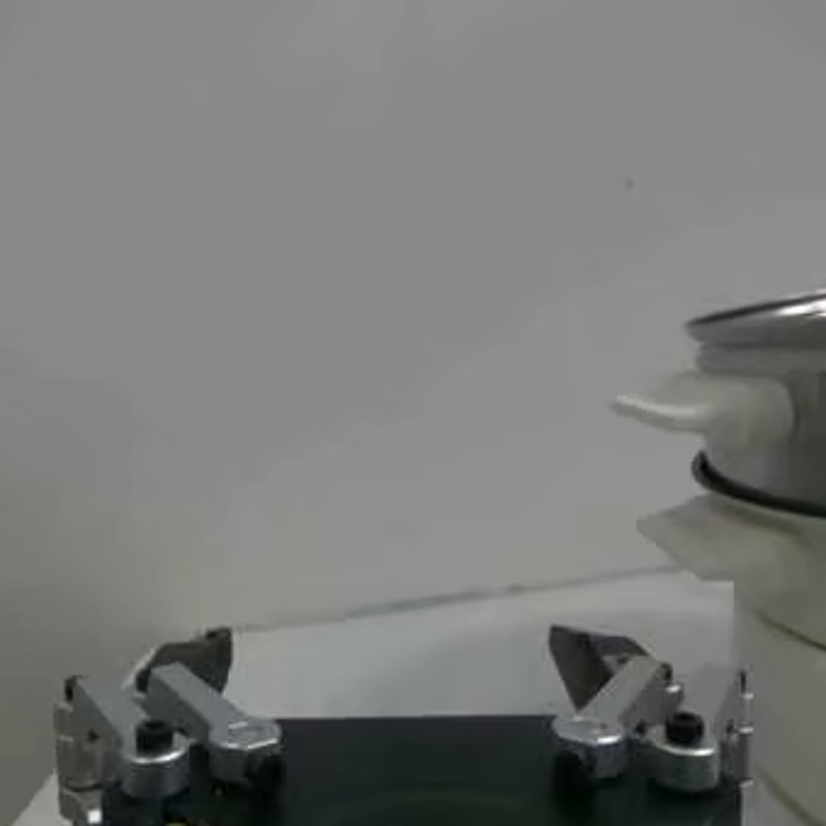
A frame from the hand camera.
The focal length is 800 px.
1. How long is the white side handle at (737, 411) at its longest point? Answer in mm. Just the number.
75
